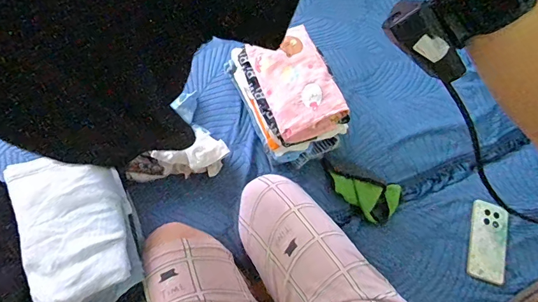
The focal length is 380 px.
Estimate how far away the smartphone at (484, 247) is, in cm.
80.7
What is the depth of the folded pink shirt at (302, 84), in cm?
74.1
